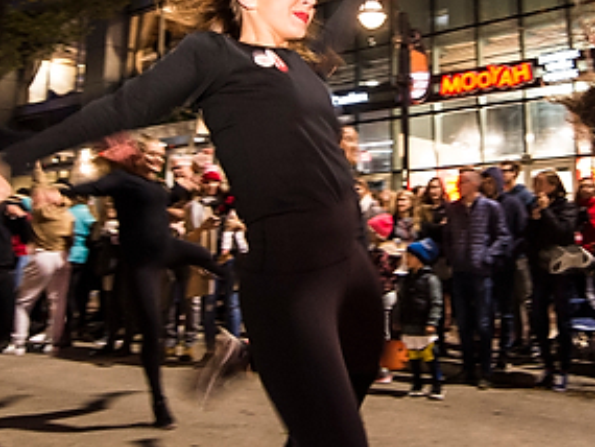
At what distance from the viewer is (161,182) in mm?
5078

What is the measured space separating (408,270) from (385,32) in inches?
638

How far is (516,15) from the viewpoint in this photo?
20.0 metres

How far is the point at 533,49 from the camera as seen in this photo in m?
19.6

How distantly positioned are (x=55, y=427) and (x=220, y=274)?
1.69 metres

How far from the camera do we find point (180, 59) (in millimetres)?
1792

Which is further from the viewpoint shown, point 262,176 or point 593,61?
point 593,61

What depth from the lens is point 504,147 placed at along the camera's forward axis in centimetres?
1935

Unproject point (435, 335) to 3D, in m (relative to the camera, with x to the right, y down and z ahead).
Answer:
(1.06, 0.89, 6.05)

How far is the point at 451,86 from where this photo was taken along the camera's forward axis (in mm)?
19398

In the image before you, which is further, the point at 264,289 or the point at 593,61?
the point at 593,61

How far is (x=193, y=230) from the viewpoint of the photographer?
8576 millimetres

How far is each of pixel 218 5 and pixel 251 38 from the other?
0.66ft

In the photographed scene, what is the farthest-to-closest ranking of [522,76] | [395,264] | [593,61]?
[522,76] > [395,264] > [593,61]

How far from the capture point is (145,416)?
15.6 ft

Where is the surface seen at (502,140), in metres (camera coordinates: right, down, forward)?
(4.90, -2.00, 19.38)

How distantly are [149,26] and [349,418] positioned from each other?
22.4m

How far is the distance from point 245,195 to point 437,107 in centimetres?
1929

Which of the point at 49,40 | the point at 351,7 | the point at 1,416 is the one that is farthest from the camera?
the point at 49,40

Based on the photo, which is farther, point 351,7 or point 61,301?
point 61,301

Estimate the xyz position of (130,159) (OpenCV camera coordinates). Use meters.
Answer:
(-1.09, -0.42, 4.72)

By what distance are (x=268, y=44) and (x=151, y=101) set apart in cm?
48

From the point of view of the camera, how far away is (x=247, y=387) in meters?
5.71
